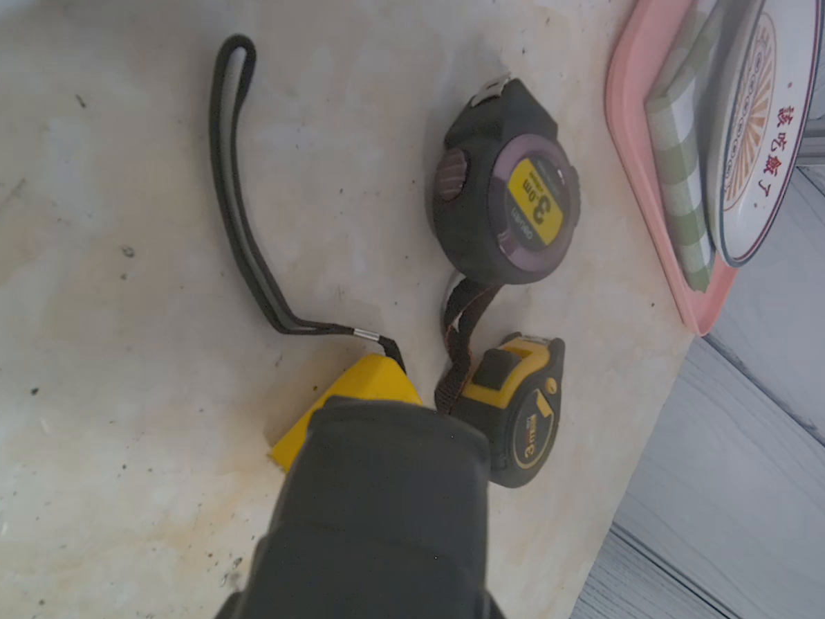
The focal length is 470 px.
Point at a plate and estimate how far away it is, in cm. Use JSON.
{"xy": [765, 92], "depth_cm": 32.5}
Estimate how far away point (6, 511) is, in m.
0.125
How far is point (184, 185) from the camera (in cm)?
13.2
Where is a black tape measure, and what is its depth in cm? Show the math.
Pixel: (507, 178)
Endpoints: (505, 77), (505, 485)
Span in pixels = 485 - 77 = 408 px
True span ~ 16.1 cm
Distance = focal length * true span / span in pixels = 470 * 16.1 / 408 = 18.5 cm
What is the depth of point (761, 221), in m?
0.373
